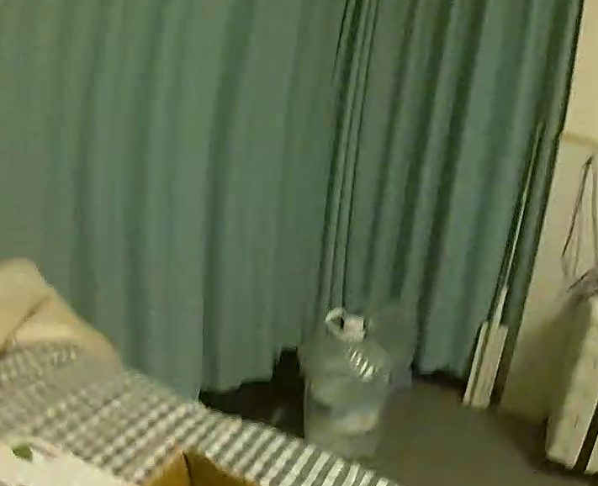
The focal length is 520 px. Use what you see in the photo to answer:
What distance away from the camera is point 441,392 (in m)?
2.114

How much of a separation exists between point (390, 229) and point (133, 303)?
1.173 meters

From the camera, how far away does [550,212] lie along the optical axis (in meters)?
1.823

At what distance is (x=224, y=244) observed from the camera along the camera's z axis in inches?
68.30

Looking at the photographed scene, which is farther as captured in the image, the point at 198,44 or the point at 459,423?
the point at 459,423

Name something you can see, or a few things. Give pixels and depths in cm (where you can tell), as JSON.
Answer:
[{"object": "water jug", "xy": [346, 385]}, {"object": "white suitcase", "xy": [595, 393], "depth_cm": 138.9}]

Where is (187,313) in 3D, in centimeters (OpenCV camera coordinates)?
(-35.2, 20.6, 160.5)

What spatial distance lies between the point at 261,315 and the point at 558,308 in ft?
3.784

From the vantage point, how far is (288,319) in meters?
2.177

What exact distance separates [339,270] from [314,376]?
29.62 inches

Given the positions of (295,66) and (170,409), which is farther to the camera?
(295,66)

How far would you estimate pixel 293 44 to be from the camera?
5.986 ft

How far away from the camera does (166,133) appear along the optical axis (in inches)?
56.04

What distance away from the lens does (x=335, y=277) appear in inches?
90.89

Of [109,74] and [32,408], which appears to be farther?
[109,74]

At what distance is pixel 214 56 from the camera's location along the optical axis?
1.514 m

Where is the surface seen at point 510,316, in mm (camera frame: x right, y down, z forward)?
(849, 281, 1952)

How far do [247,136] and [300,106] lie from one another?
337 mm
